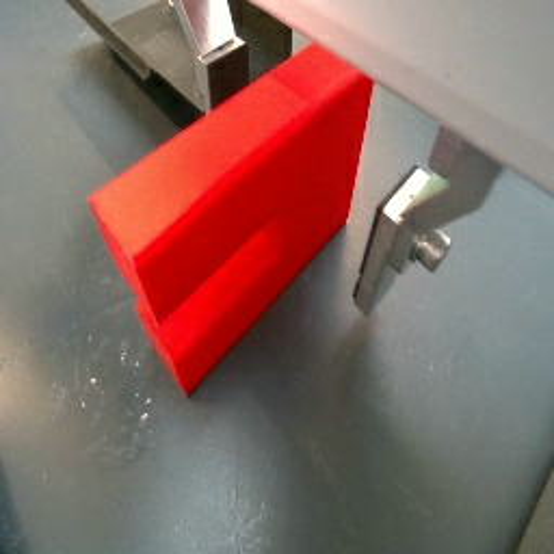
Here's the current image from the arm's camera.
[request] between the surface at (386,526) and the surface at (258,18) which is further from camera
Tell me briefly.
[reply] I think the surface at (258,18).
[request] Now find how far the surface at (483,182) is from the surface at (247,102). Report lengths in cm. Tell me briefly.
[reply] That's roughly 7.0 cm.
[request] What depth does the camera see the surface at (249,44) at in cm? Tell me briefly.
[reply] It's roughly 24.0 cm from the lens.
[request] How far is the surface at (269,399) from the surface at (386,526) in cm? Tell me briefly.
[reply] About 5.1 cm.
[request] How much depth separates the surface at (483,182) from the surface at (403,343) in cm? Tell me briefly.
[reply] by 5.5 cm
[request] what depth is the surface at (269,399) at
Report lengths in cm. Tell me briefly.
[reply] Around 13.0 cm.
[request] How far does the camera sit from the surface at (247,102) in cm? Tell me briefly.
[reply] Its depth is about 10.9 cm.
